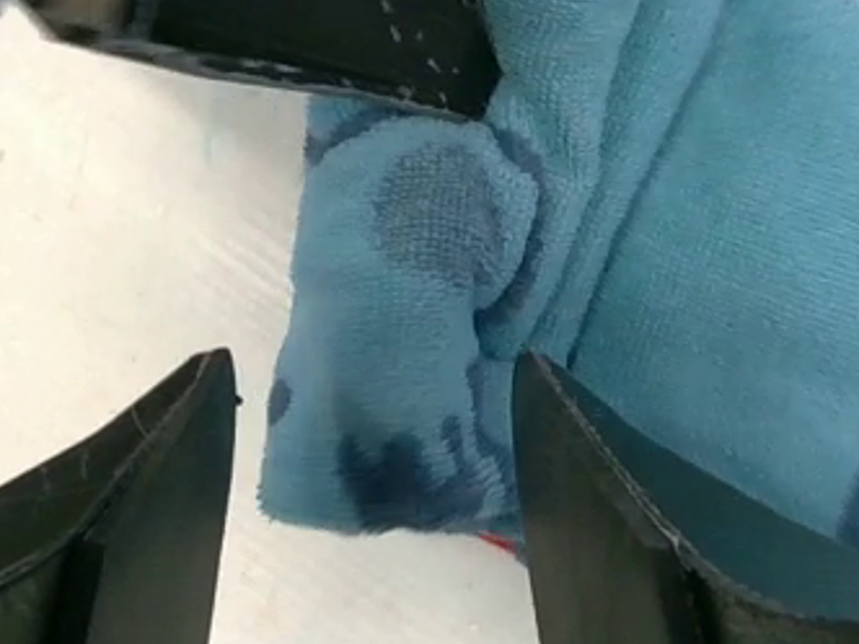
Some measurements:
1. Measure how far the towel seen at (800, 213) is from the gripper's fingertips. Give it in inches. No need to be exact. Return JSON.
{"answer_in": 4}
